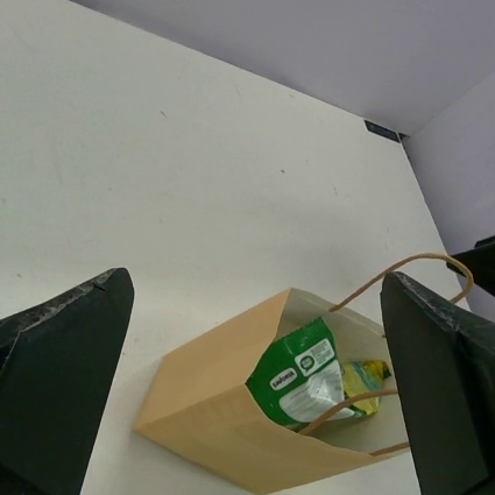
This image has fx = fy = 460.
the bag at (200,411) from gripper fingertips: 22 cm
